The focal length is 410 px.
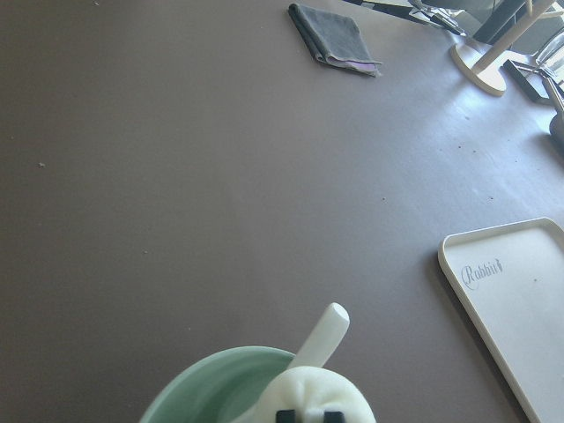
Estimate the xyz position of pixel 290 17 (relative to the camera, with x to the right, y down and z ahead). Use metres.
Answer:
(0.012, -0.288, 0.600)

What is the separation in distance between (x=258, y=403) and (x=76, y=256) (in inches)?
6.29

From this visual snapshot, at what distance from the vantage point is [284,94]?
1.573ft

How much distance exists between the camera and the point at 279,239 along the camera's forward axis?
35.2 centimetres

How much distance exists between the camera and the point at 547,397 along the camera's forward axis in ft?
1.314

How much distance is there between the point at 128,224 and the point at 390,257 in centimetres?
24.9

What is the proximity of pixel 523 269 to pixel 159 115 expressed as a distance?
1.518 feet

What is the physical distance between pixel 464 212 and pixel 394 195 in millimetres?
119

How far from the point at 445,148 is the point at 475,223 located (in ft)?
0.440

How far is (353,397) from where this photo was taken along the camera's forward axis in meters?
0.170

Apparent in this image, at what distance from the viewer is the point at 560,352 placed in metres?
0.450

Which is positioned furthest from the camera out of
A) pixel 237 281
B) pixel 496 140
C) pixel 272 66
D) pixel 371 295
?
pixel 496 140

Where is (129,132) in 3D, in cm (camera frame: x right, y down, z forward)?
(-12.7, -6.8, 34.1)

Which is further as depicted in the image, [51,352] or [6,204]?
[6,204]

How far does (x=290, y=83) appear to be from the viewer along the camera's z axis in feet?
1.642

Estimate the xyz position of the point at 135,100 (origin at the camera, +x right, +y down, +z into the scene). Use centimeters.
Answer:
(-13.1, -10.1, 36.4)

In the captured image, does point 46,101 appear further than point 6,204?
Yes

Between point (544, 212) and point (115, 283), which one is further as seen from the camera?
point (544, 212)

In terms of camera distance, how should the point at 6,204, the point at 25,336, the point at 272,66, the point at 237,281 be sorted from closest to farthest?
1. the point at 25,336
2. the point at 6,204
3. the point at 237,281
4. the point at 272,66

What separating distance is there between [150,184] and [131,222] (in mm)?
39

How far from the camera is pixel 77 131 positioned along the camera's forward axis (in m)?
0.317

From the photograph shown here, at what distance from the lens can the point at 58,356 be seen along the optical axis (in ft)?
0.749

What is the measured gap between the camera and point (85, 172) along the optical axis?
0.986 ft
